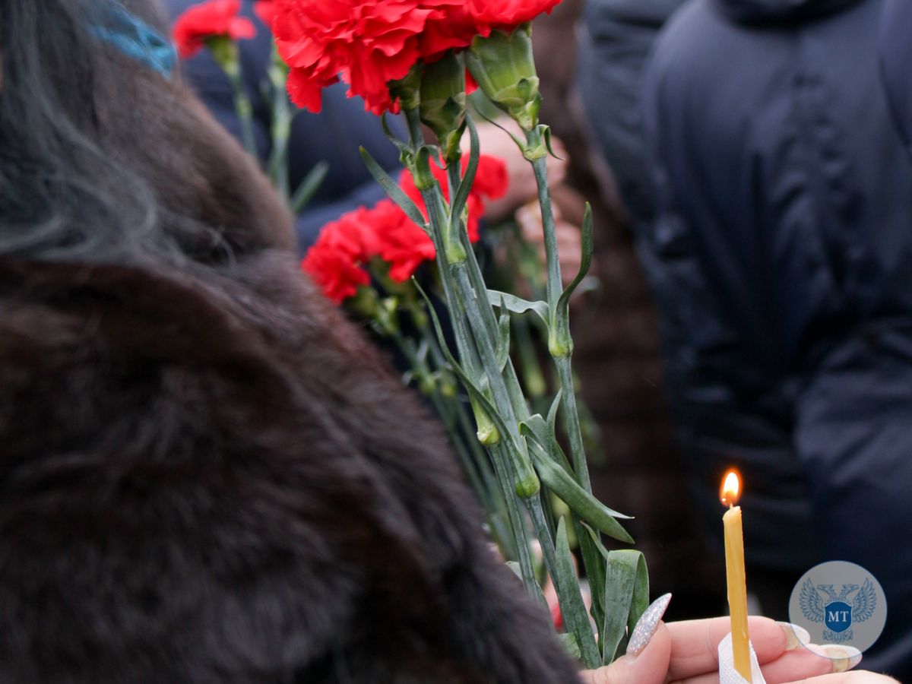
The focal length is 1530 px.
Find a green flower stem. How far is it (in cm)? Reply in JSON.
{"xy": [566, 377], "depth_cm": 55.0}
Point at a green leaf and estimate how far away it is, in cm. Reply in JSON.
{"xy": [510, 443], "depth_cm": 54.2}
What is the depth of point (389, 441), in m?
0.509
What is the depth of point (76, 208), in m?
0.516
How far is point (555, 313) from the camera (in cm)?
55.0
